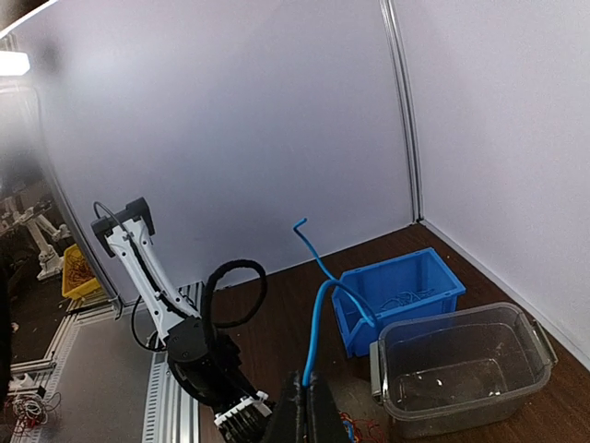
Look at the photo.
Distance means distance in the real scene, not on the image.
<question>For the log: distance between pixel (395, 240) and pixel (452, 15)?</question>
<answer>Just about 629 millimeters.</answer>
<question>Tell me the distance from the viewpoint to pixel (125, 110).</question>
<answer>Close to 677 millimeters.</answer>
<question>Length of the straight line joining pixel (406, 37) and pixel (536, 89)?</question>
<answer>About 430 millimeters apart.</answer>
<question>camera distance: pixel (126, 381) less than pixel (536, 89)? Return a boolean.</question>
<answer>false</answer>
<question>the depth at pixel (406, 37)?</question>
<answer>713 millimeters from the camera.</answer>
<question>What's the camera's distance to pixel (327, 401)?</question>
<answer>I'd estimate 72 millimeters.</answer>
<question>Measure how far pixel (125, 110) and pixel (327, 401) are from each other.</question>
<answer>Somewhere around 818 millimeters.</answer>
